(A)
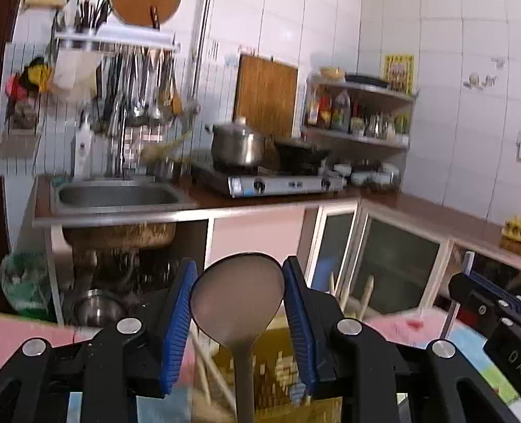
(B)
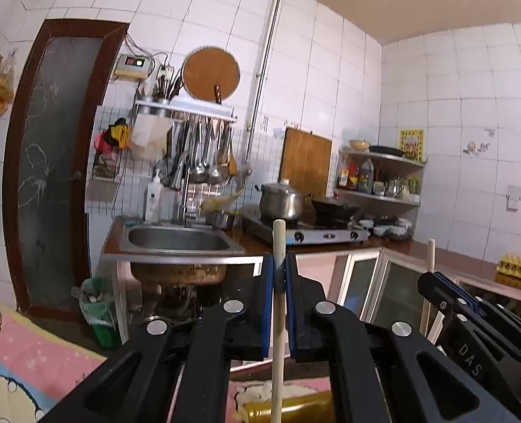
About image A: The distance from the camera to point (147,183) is 1.36 m.
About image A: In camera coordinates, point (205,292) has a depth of 0.12 m.
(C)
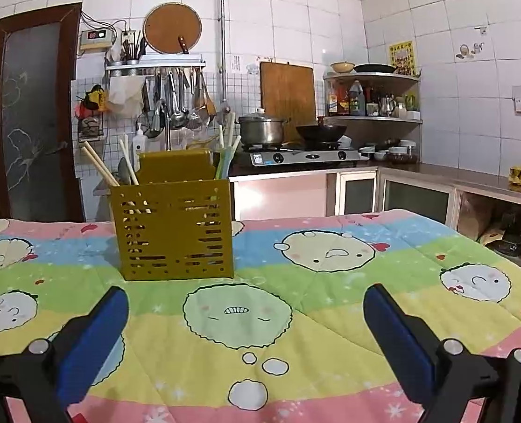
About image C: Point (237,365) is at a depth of 0.22 m.
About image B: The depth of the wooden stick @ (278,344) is 0.10 m.
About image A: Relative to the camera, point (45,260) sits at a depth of 1.15 m.
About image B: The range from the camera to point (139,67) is 1.07 m.
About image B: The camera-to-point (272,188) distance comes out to 1.27 m.
